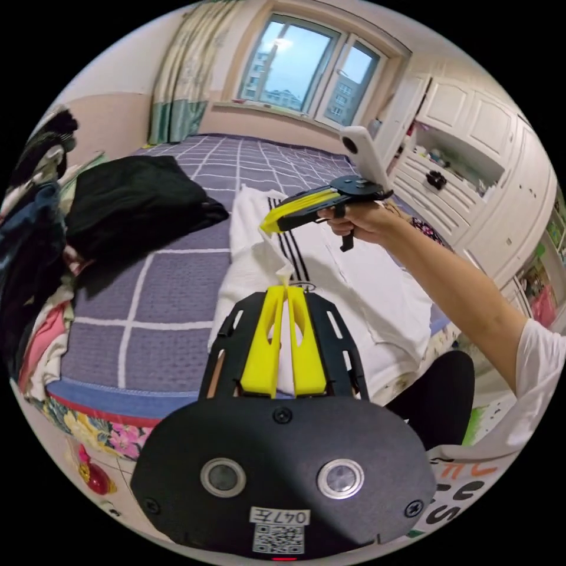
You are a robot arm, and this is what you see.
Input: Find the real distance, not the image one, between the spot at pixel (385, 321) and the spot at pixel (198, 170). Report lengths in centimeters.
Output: Approx. 85.6 cm
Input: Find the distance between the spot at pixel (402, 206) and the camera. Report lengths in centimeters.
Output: Approx. 116.5 cm
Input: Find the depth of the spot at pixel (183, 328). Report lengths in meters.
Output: Approx. 0.204 m
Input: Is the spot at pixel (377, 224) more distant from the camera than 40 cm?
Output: Nope
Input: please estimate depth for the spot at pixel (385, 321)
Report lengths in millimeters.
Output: Approx. 325 mm
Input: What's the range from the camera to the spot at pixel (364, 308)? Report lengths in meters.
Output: Approx. 0.332 m
